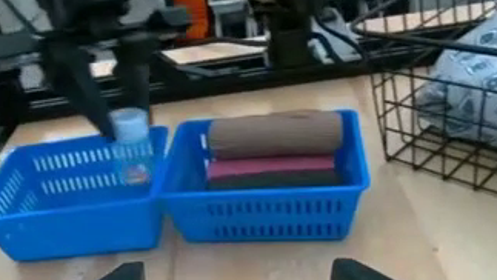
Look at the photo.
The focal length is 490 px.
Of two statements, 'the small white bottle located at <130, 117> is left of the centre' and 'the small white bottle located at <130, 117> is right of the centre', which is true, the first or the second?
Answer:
The first.
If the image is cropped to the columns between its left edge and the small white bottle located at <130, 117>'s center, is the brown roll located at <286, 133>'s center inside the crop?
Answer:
No.
